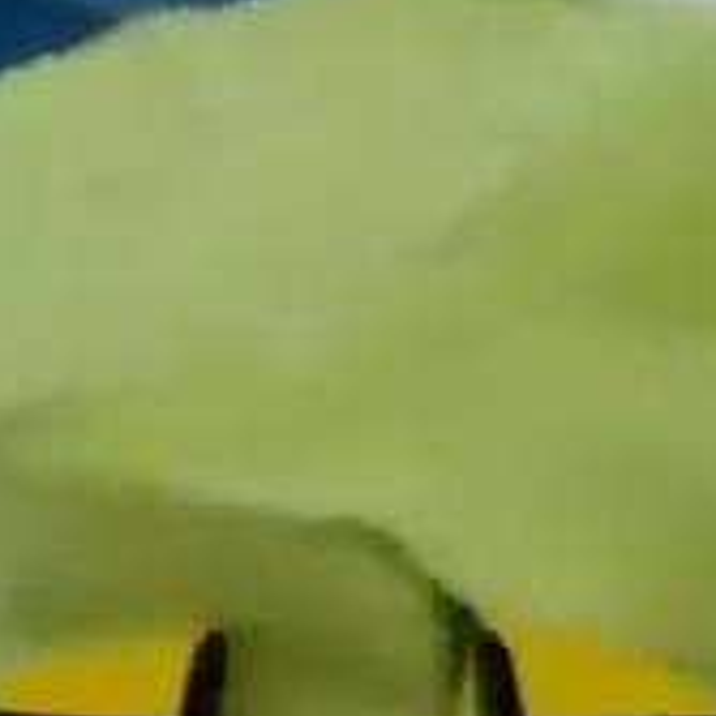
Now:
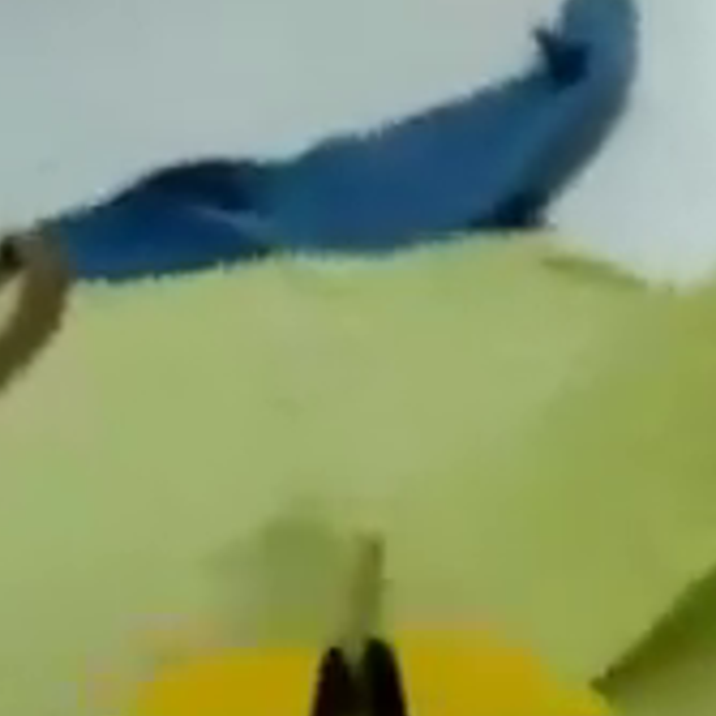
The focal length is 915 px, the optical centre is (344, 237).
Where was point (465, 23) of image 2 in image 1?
out of view
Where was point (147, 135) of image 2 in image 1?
out of view
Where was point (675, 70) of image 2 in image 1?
out of view
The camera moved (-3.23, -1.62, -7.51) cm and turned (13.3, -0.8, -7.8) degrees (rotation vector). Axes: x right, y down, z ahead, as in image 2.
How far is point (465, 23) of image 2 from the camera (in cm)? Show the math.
Match in image 1: out of view, so can't triangulate
Estimated depth ≈ 58.5 cm
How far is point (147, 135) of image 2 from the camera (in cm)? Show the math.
Match in image 1: out of view, so can't triangulate
Estimated depth ≈ 47.1 cm
